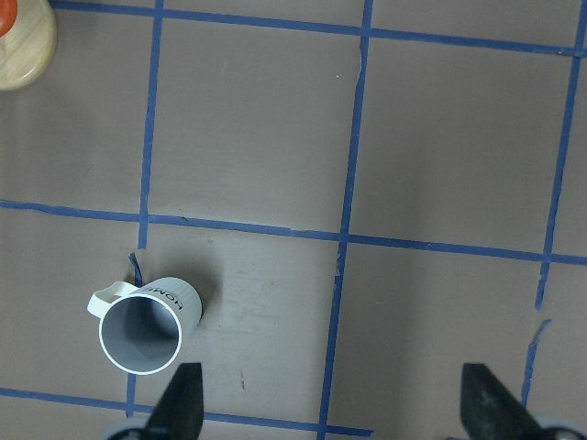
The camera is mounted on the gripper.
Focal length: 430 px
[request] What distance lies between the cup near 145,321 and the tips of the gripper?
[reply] Approx. 406 mm.
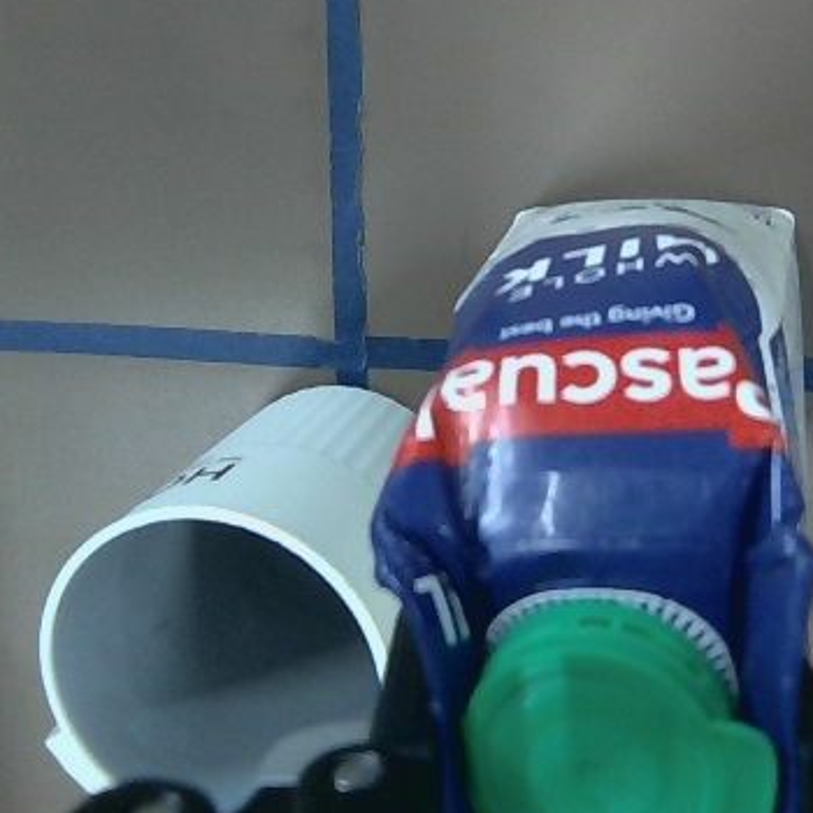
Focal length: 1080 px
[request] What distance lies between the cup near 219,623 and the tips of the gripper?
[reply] Approx. 173 mm.
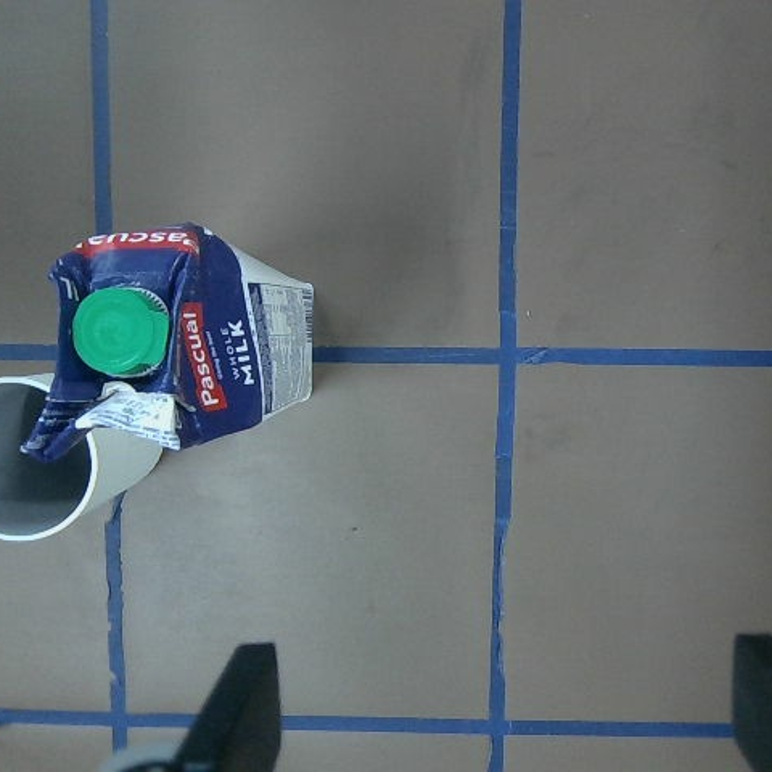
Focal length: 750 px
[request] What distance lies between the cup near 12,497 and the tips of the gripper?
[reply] Approx. 347 mm.
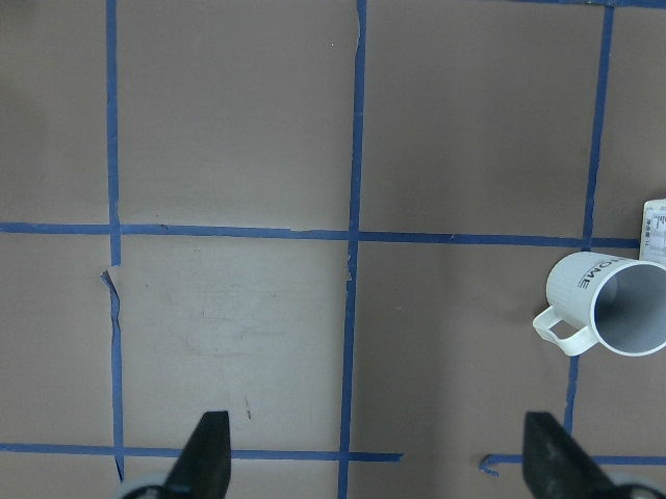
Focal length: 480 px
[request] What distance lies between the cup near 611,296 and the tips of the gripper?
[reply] Approx. 438 mm.
